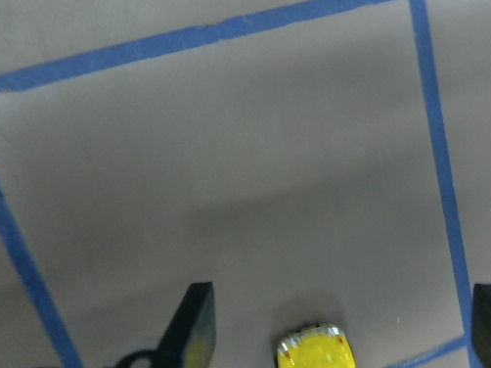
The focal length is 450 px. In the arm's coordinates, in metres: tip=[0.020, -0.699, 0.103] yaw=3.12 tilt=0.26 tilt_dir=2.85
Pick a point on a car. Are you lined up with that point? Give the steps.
Car: at (318, 345)
Going straight down, the gripper lands at: (282, 203)
Offset right in the picture ≈ 0.019 m
Offset up in the picture ≈ -0.094 m
Picture right, in the arm's axes = (cos(yaw), sin(yaw)) = (cos(3.12), sin(3.12)) = (-1.000, 0.022)
Picture up, in the arm's axes = (-sin(yaw), cos(yaw)) = (-0.022, -1.000)
Move = offset right × picture right + offset up × picture up = 0.019 × (-1.000, 0.022) + (-0.094) × (-0.022, -1.000) = (-0.017, 0.094) m
New position = tip + move = (0.020, -0.699) + (-0.017, 0.094) = (0.003, -0.605) m
Distance to move = √((-0.017)² + 0.094²) = 0.096 m
Lined up (within 0.02 m)? 0.096 ≥ 0.02, so no
